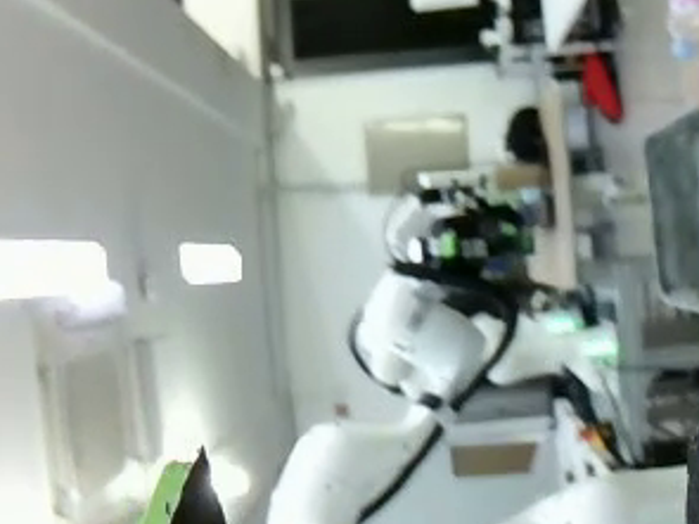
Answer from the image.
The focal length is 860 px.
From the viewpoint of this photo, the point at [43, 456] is 265.9 centimeters away.
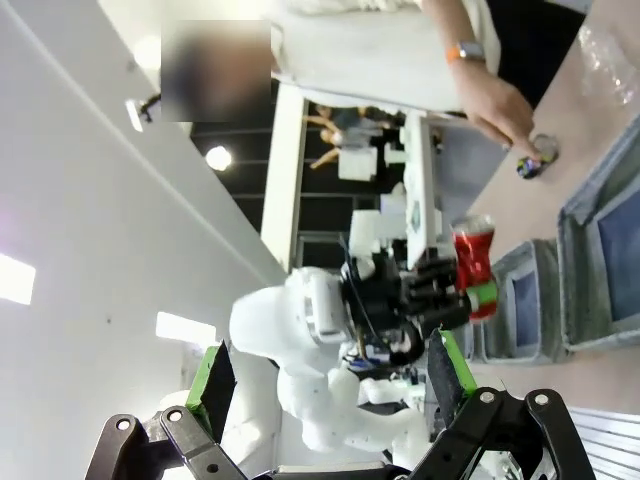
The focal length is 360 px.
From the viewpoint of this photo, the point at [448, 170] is 457.3 centimeters away.
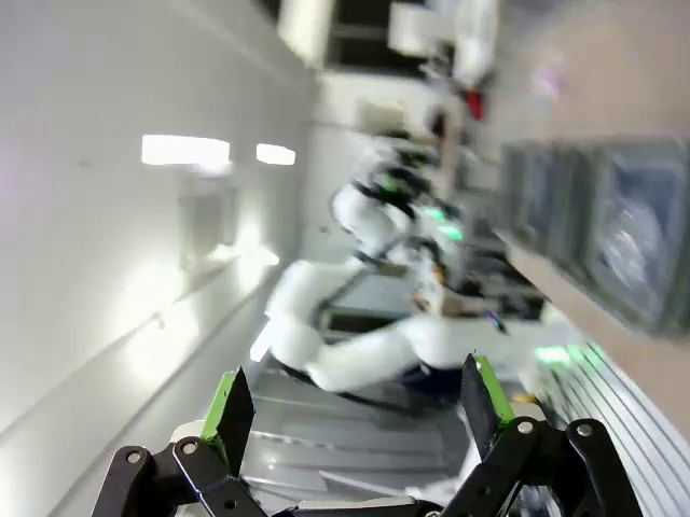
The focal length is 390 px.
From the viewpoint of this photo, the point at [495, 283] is 240.5 centimeters away.
